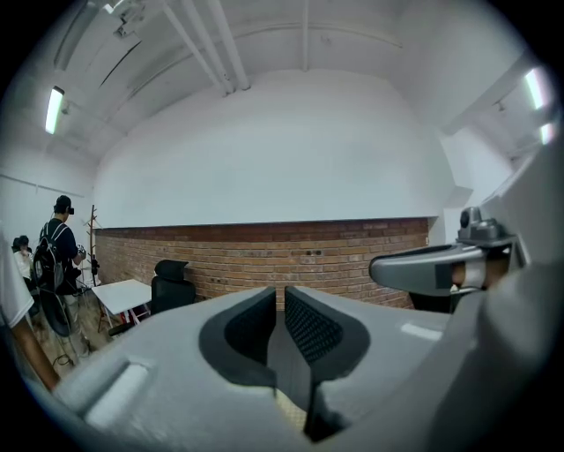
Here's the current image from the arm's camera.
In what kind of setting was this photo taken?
The photo was taken in an indoor room with white upper walls and a brick lower wall.
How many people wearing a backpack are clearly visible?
One
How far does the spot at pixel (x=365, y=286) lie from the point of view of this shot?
Approx. 87.1 centimeters.
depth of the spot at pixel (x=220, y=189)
Approx. 90.2 centimeters.
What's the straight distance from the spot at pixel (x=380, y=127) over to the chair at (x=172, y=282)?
Approx. 213.3 centimeters.
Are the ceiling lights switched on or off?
Switched on
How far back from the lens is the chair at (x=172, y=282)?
Approx. 83.9 centimeters.
